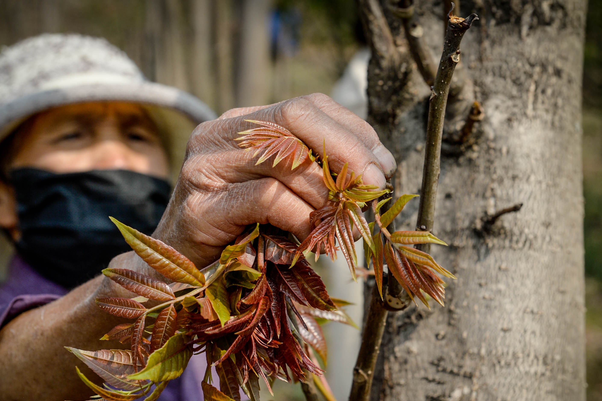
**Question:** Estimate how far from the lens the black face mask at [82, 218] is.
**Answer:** approximately 61.8 cm

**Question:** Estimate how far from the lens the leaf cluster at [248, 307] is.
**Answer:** approximately 29.3 cm

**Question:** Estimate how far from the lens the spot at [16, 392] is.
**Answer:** approximately 40.1 cm

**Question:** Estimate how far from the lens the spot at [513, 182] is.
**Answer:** approximately 39.9 cm

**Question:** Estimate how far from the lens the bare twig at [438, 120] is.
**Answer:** approximately 29.1 cm

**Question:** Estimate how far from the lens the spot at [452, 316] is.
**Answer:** approximately 39.5 cm

